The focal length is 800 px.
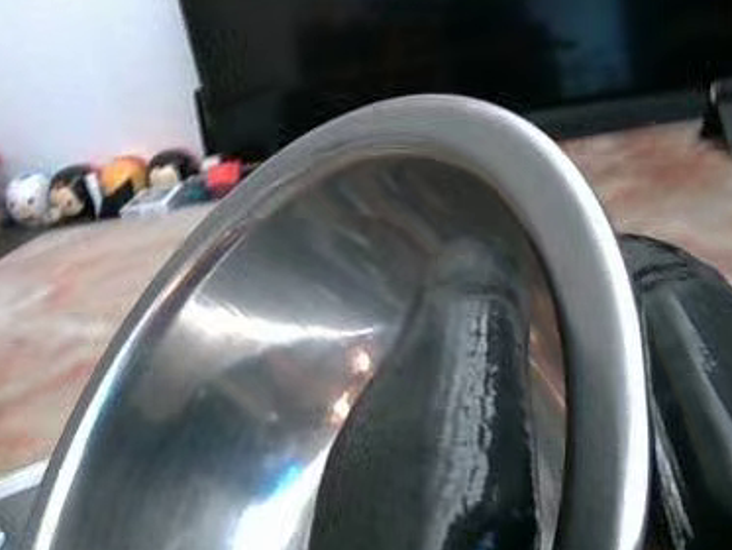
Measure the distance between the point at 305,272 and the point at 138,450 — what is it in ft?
0.16

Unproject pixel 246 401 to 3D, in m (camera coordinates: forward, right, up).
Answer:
(0.162, -0.025, -0.026)

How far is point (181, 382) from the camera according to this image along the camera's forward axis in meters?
0.16

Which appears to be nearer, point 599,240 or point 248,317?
point 599,240

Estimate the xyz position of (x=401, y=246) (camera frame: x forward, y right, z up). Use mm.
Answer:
(141, 6, 5)

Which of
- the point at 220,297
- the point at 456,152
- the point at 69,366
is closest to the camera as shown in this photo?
the point at 456,152

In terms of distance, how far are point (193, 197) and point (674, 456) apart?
4.891ft

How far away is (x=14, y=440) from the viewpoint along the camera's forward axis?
0.42 metres

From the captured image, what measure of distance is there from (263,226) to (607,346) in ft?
0.31

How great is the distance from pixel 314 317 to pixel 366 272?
0.02 meters

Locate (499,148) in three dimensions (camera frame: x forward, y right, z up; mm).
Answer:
(103, 17, 17)

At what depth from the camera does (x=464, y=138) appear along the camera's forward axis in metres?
0.11

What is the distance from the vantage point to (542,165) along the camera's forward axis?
0.10 meters

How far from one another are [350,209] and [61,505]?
78mm

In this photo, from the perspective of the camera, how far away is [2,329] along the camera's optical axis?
0.62 meters

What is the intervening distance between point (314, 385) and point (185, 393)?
26 mm

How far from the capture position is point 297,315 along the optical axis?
15.9cm

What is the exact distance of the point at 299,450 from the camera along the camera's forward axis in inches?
6.41

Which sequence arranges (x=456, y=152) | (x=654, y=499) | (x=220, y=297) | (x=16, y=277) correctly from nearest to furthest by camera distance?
(x=654, y=499) → (x=456, y=152) → (x=220, y=297) → (x=16, y=277)

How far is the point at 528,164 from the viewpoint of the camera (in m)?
0.10

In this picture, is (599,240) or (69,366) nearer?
(599,240)

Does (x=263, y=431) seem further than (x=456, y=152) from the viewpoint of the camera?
Yes

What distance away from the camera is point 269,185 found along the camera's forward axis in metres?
0.15
